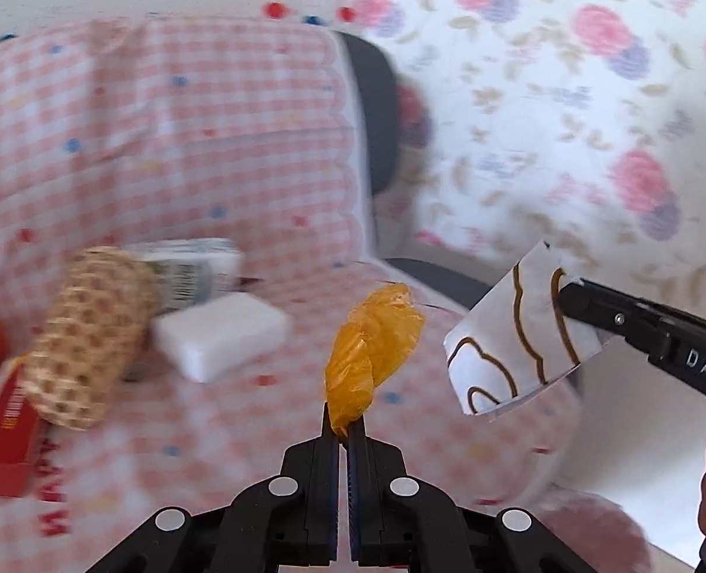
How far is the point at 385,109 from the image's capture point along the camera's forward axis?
494 millimetres

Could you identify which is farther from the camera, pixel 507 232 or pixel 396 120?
pixel 507 232

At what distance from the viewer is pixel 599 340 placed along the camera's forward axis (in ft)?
0.476

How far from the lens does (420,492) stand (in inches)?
2.76

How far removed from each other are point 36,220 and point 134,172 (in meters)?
0.113

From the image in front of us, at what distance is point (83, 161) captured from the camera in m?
0.261

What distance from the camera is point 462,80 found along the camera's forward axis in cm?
60.3

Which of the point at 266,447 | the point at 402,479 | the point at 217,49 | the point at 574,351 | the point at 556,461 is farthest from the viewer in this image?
the point at 217,49

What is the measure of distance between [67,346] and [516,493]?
327 millimetres

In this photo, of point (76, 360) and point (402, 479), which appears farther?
point (76, 360)

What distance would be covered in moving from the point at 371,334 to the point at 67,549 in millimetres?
212

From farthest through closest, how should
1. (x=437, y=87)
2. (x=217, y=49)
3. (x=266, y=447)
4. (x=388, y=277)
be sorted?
(x=437, y=87) → (x=388, y=277) → (x=217, y=49) → (x=266, y=447)

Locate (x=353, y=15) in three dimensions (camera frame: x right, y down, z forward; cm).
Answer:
(0.7, -60.8, 64.2)

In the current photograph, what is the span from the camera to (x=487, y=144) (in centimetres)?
61.8

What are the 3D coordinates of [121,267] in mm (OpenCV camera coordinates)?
(-184, -20, 247)

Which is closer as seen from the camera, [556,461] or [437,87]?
[556,461]

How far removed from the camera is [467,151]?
0.651 meters

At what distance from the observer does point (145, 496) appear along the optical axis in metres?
0.155

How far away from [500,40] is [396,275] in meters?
0.502

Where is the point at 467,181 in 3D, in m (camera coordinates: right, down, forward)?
(0.224, -0.211, 0.670)

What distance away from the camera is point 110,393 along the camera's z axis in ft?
0.649

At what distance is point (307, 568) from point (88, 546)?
0.422 ft

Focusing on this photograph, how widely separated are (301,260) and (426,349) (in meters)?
0.216
